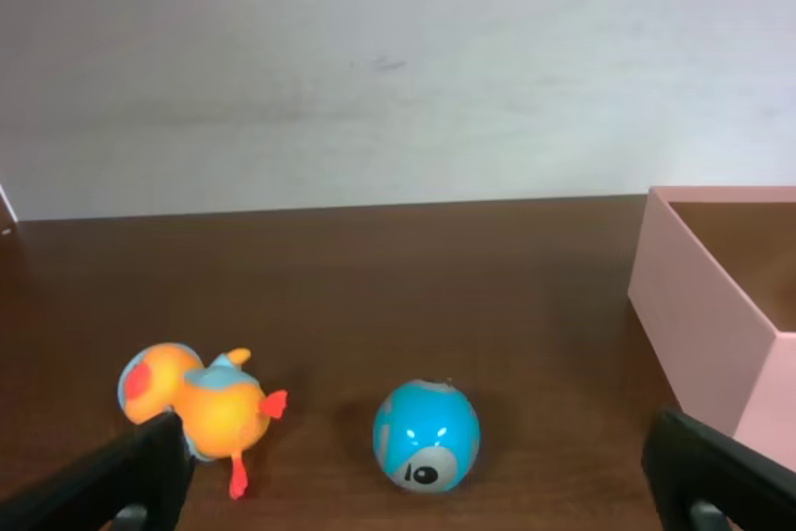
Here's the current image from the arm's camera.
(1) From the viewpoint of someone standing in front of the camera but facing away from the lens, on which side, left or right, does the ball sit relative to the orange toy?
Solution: Right
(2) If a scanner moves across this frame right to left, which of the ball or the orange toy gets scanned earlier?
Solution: The ball
